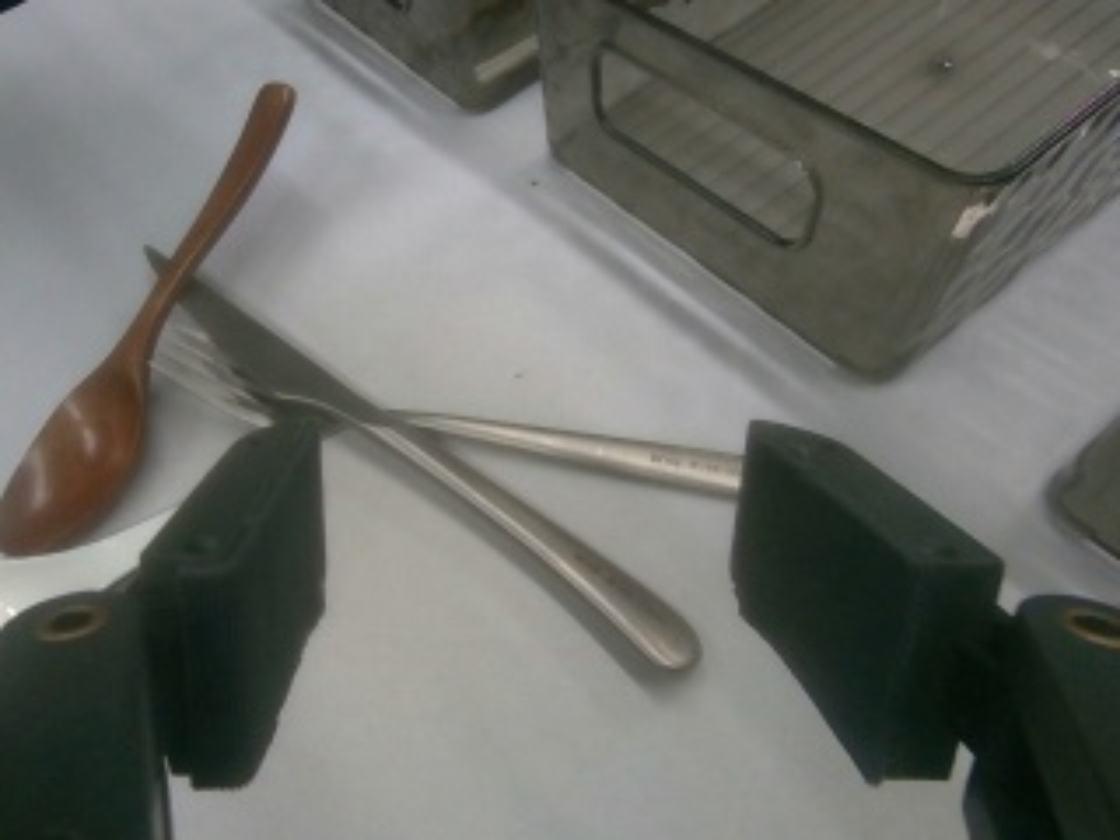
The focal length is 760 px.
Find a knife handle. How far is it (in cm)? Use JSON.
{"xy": [638, 614], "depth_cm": 18.9}
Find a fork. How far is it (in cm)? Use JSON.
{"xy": [691, 467], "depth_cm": 21.2}
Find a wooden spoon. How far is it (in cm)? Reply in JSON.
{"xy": [71, 474], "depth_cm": 23.0}
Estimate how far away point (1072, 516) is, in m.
0.187
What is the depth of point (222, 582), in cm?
6.9
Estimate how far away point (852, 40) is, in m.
0.291
